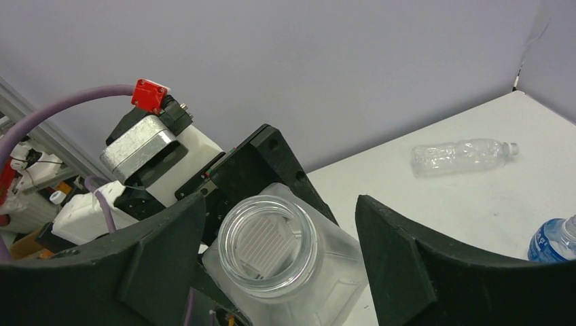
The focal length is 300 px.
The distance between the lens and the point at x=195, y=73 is 55.7 cm.
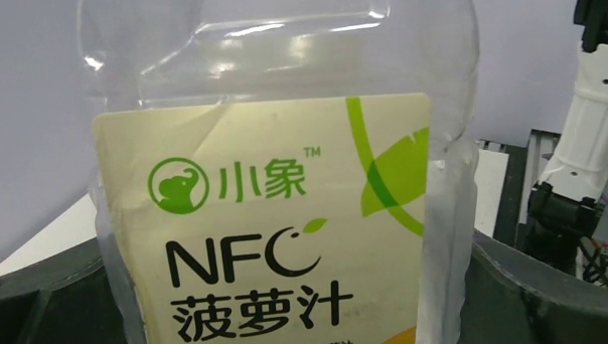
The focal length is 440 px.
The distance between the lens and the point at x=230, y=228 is 6.9 cm.
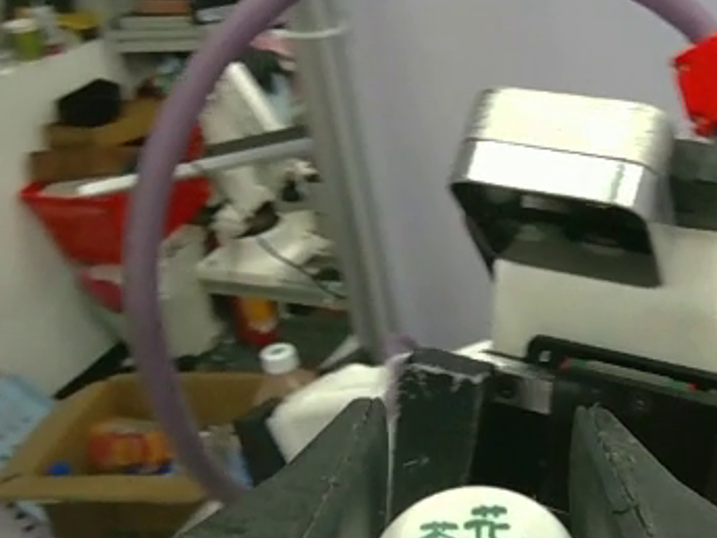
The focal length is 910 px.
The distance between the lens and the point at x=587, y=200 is 16.8 cm.
